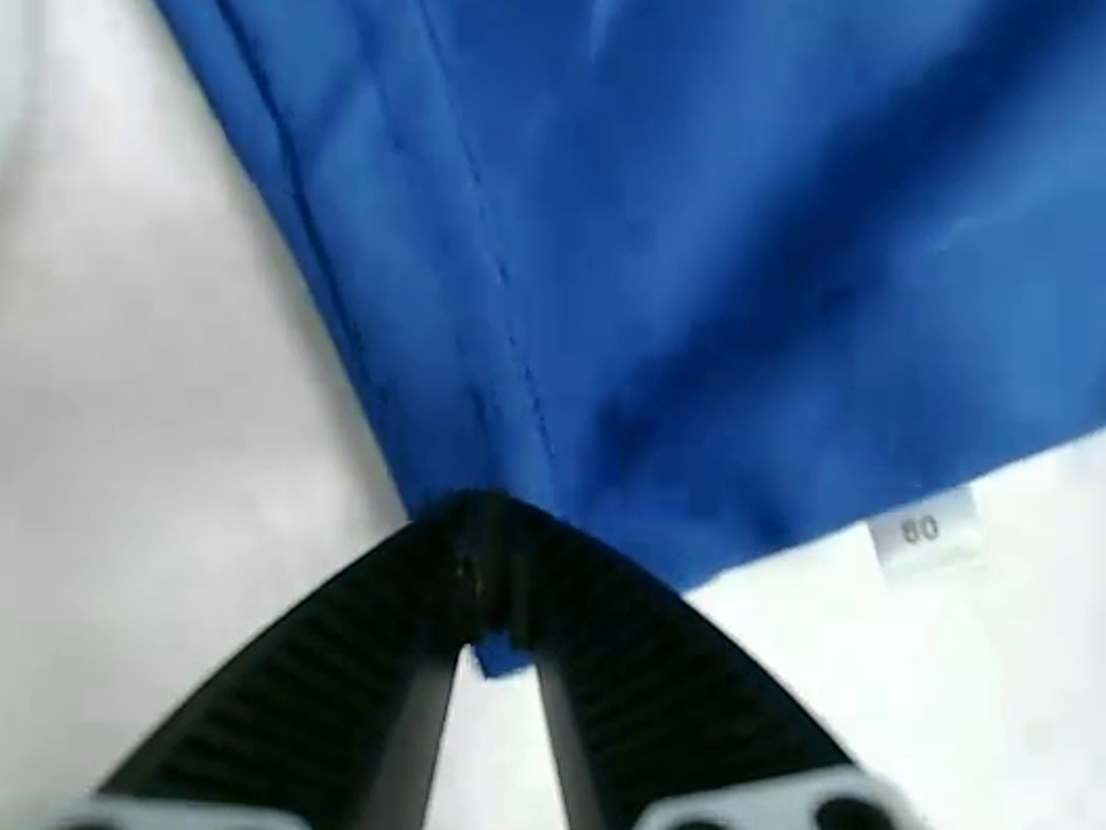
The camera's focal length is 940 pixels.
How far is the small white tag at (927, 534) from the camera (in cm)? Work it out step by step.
Physical size ≈ 1.7 cm
Edge pixels: (877, 549), (978, 520)
Size in pixels = √((978 - 877)² + (549 - 520)²) = 105 px
Distance = focal length × physical size / size in pixels = 940 × 1.7 / 105 = 15.2 cm
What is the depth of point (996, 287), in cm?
13.6
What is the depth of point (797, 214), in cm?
13.5
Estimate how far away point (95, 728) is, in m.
0.174
